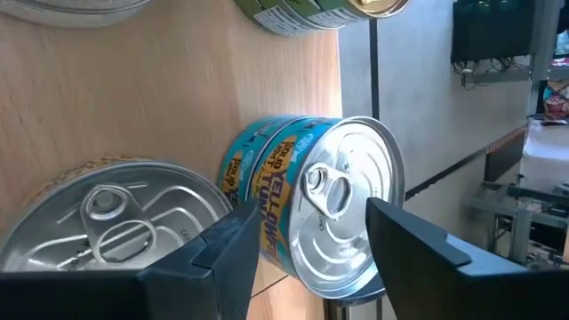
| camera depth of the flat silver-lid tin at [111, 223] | 0.3 feet. |
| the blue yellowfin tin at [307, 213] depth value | 0.4 feet. |
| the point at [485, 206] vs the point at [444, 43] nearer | The point at [444, 43]. |
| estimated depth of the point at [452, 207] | 9.1 feet. |
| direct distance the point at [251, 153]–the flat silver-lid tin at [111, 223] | 0.2 feet. |
